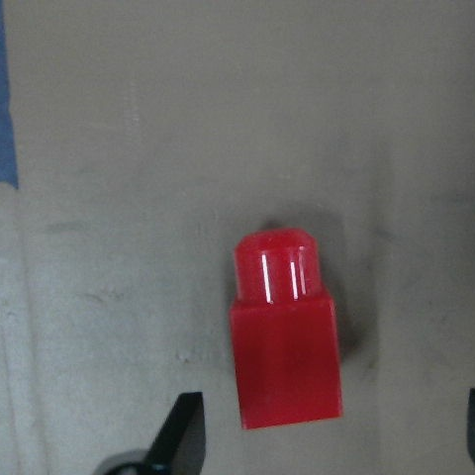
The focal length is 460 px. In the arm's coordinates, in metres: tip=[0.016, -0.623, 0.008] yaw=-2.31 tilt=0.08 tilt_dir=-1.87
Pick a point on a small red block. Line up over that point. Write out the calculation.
Small red block: pixel (283, 311)
Going straight down, the gripper lands at: (330, 393)
Error right in the picture ≈ -0.017 m
Error up in the picture ≈ 0.039 m
Picture right, in the arm's axes = (cos(yaw), sin(yaw)) = (cos(-2.31), sin(-2.31)) = (-0.674, -0.739)
Picture up, in the arm's axes = (-sin(yaw), cos(yaw)) = (0.739, -0.674)
Move = error right · picture right + error up · picture up = -0.017 · (-0.674, -0.739) + 0.039 · (0.739, -0.674) = (0.040, -0.014) m
Target = tip + move = (0.016, -0.623) + (0.040, -0.014) = (0.056, -0.637) m
Length of the move = √(0.040² + (-0.014)²) = 0.042 m
Lined up before the move (within 0.02 m)? 0.042 ≥ 0.02, so no
